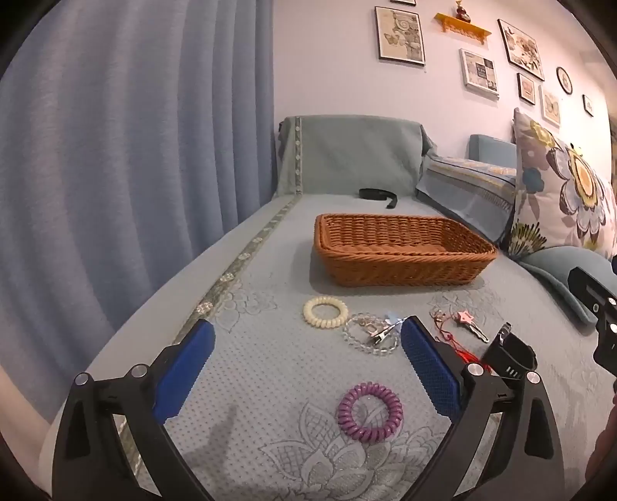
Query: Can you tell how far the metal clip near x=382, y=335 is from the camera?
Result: 9 inches
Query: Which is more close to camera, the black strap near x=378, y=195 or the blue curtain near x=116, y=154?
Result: the blue curtain
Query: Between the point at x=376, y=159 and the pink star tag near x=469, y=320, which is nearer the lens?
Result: the pink star tag near x=469, y=320
